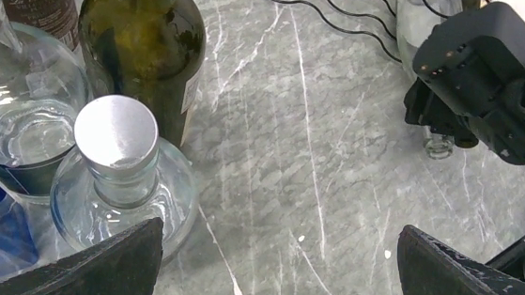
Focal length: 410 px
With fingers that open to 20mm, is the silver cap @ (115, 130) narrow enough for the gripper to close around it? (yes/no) no
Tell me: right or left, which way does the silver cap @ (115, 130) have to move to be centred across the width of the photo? right
